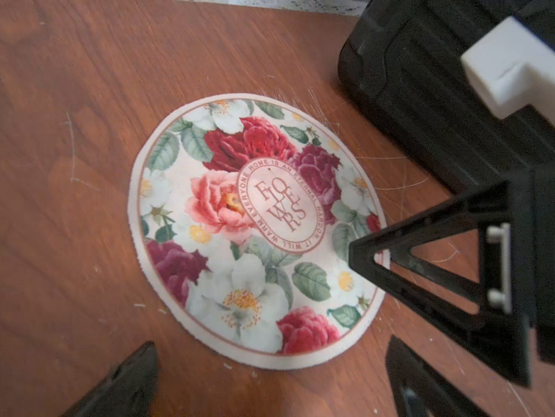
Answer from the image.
Guess how far the surface at (93, 173) is from the lens. (Unit: m) Tell me briefly.
About 0.117 m.
Guess how far the surface at (125, 266) is from the lens. (Unit: m) Tell me briefly.
About 0.106 m.
Guess how far the surface at (522, 347) is from the lens. (Unit: m) Tell me briefly.
About 0.079 m.
Guess how far the surface at (41, 54) is from the lens. (Unit: m) Tell me briefly.
About 0.132 m.
Guess how far the surface at (15, 222) is from the lens. (Unit: m) Tell me briefly.
About 0.097 m.
Guess how far the surface at (369, 352) is from the lens. (Unit: m) Tell me briefly.
About 0.140 m.
